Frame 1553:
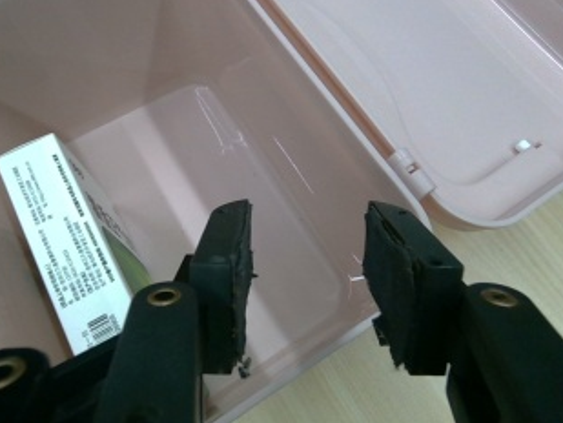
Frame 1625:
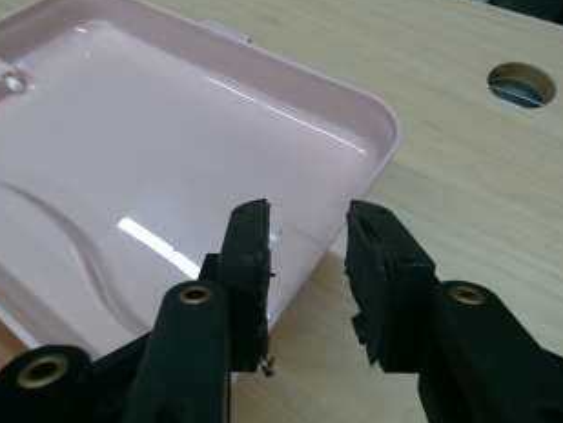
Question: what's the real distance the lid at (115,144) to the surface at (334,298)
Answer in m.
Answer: 0.149

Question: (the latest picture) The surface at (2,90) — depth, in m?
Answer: 0.205

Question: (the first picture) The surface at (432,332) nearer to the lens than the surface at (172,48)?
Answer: Yes

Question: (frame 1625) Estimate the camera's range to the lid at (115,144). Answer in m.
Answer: 0.194

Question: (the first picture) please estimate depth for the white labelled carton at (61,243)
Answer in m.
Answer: 0.168

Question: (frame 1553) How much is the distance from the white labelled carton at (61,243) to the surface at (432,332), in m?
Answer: 0.154

